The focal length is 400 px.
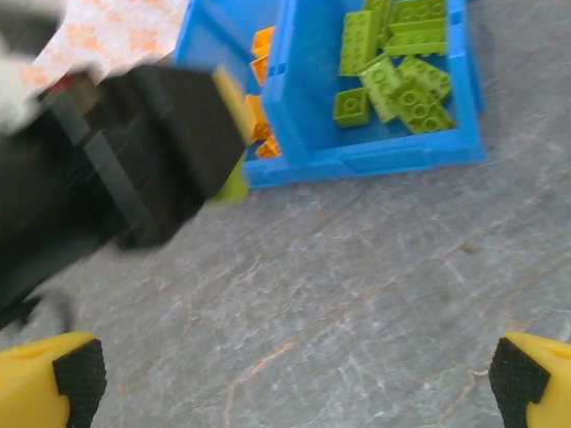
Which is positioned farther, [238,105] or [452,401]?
[452,401]

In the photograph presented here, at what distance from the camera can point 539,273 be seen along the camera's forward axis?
28.6 cm

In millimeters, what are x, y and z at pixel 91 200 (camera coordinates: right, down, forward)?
(-68, -5, 142)

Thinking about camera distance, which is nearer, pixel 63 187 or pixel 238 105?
pixel 63 187

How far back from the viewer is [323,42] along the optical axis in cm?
39.5

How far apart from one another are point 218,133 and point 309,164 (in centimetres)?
19.8

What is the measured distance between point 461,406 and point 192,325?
0.28 m

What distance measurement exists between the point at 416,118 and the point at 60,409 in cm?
33.1

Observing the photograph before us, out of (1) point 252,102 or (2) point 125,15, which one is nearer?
(1) point 252,102

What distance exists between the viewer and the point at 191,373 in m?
0.43

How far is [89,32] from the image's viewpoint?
64.6 centimetres

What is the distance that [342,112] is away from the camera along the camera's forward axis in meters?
0.41

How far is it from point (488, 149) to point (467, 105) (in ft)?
0.27

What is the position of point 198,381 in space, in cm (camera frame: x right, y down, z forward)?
(-8.8, 17.0, 41.9)

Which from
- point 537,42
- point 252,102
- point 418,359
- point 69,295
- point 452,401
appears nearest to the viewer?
point 452,401

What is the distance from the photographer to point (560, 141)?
30.6 centimetres

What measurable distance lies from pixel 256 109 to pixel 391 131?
0.495ft

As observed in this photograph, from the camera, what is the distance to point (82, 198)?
0.459ft

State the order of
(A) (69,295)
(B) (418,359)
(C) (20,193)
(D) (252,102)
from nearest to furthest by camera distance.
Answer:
(C) (20,193), (B) (418,359), (D) (252,102), (A) (69,295)

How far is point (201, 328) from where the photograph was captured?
0.44 metres

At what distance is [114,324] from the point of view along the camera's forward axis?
0.52 meters

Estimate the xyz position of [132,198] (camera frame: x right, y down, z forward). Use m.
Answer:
(-0.050, -0.005, 0.132)
